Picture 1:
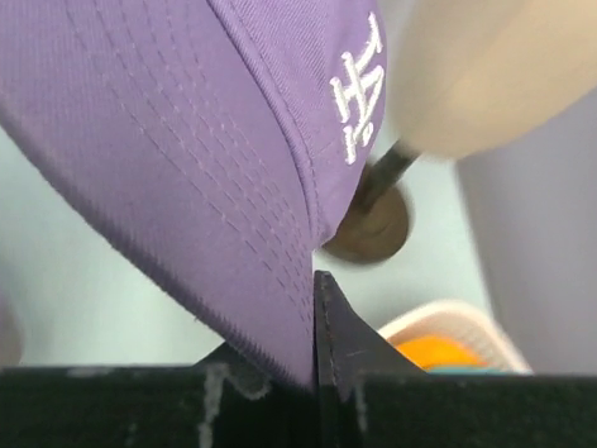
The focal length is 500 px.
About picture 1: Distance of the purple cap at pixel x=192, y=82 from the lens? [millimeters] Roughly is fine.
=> 83 mm
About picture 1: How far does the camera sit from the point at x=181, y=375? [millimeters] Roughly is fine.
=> 36 mm
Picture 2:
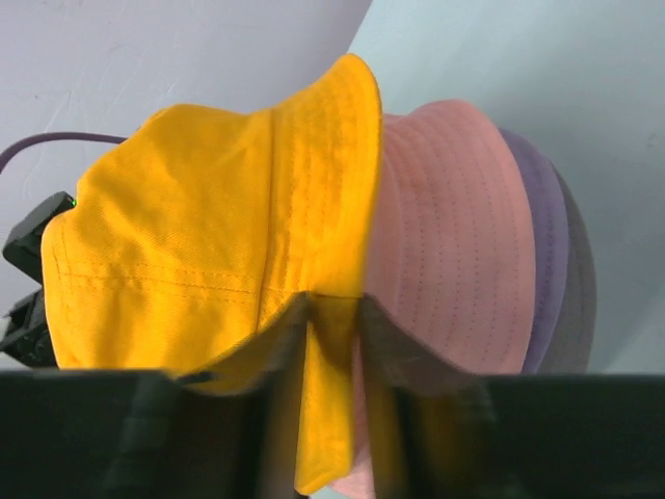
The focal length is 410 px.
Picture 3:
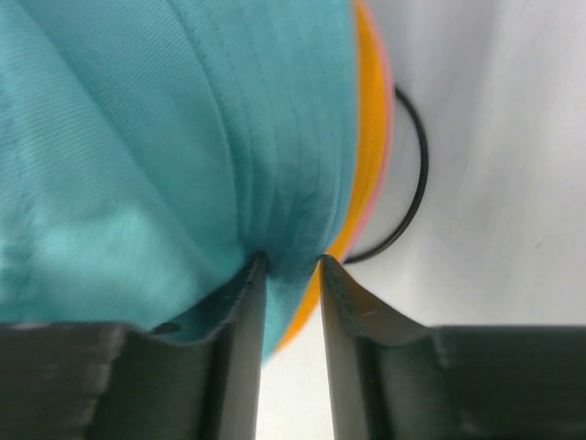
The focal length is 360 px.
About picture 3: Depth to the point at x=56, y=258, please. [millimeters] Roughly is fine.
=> 118 mm
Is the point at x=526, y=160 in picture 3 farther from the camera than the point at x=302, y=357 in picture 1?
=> Yes
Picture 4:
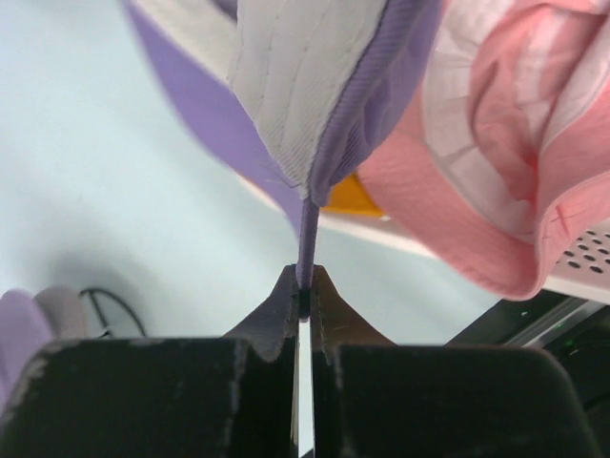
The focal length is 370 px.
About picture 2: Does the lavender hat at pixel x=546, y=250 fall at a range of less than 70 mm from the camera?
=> No
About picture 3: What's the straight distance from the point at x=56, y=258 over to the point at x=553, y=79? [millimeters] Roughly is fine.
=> 250 mm
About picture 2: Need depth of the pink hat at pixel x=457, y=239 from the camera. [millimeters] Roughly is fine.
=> 171 mm
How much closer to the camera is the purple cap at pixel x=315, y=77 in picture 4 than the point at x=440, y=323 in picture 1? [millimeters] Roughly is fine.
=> 450 mm
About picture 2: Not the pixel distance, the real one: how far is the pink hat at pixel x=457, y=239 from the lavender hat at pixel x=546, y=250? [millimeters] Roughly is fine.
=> 44 mm
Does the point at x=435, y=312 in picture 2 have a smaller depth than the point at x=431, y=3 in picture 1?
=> Yes
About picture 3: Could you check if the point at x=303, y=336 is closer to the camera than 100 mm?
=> No
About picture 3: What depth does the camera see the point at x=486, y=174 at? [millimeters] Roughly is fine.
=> 217 mm
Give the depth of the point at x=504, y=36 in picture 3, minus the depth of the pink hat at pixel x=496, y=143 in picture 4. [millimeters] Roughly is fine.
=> -52 mm
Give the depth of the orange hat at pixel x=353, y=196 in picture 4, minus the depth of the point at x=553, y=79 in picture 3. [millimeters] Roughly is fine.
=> 75 mm
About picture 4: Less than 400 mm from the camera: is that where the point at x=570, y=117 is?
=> Yes
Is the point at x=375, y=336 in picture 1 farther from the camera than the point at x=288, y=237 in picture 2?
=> No
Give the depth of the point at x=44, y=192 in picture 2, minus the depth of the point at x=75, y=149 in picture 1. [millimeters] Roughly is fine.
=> 556 mm
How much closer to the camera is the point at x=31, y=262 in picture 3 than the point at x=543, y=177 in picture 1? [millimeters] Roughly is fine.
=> 524 mm
